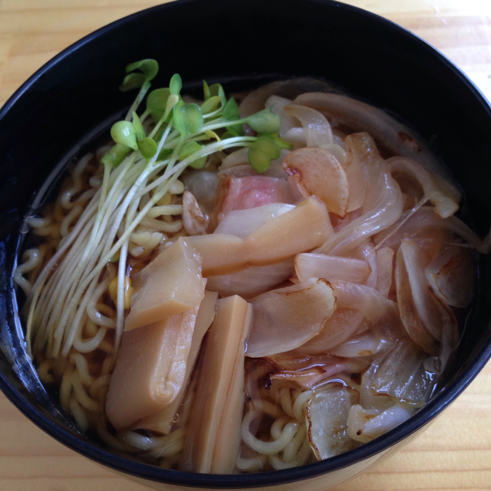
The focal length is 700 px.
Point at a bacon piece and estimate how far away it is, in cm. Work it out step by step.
Pixel: (255, 193)
Edge pixels: (224, 198), (290, 187)
Size in the image = sqrt((290 - 224)**2 + (198 - 187)**2) = 67 px
True size ~ 2.1 cm
Distance from the camera = focal length * true size / size in the image = 700 * 2.1 / 67 = 21.9 cm
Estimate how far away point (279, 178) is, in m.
0.230
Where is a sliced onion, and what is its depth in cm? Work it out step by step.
Pixel: (371, 126)
Edge pixels: (304, 93), (457, 191)
Size in the image = sqrt((457 - 304)**2 + (191 - 93)**2) = 182 px
True size ~ 6.2 cm
Distance from the camera = focal length * true size / size in the image = 700 * 6.2 / 182 = 23.8 cm
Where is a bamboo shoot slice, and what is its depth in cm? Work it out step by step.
Pixel: (219, 390)
Edge pixels: (204, 471), (236, 295)
Size in the image = sqrt((236 - 204)**2 + (471 - 295)**2) = 179 px
True size ~ 5.0 cm
Distance from the camera = focal length * true size / size in the image = 700 * 5.0 / 179 = 19.6 cm
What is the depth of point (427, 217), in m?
0.217
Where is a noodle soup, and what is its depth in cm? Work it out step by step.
Pixel: (247, 279)
Edge pixels: (27, 320), (488, 241)
Size in the image = sqrt((488 - 27)**2 + (320 - 241)**2) = 468 px
True size ~ 14.0 cm
Distance from the camera = focal length * true size / size in the image = 700 * 14.0 / 468 = 20.9 cm
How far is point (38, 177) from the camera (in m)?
0.243
